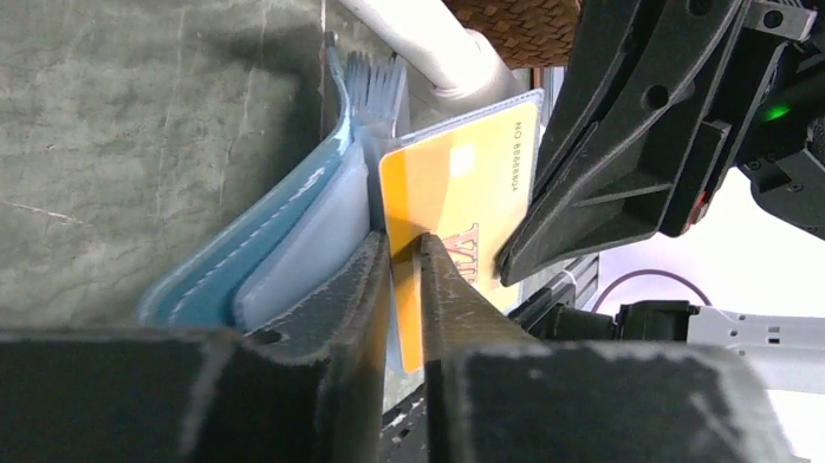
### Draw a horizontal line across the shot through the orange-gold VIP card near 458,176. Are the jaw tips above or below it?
below

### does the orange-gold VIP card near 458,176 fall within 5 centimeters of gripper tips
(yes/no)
yes

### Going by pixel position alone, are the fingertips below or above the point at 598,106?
below

